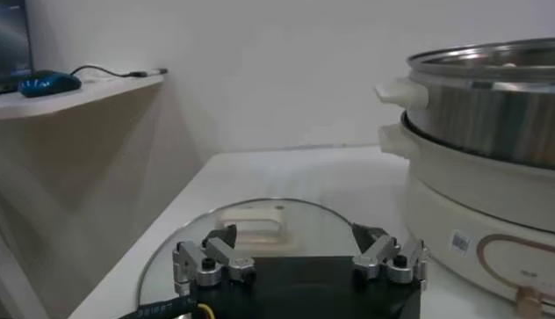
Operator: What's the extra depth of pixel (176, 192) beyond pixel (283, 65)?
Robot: 5.9 inches
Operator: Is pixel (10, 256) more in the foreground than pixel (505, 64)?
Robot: no
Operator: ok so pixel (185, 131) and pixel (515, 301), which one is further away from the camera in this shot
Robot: pixel (185, 131)
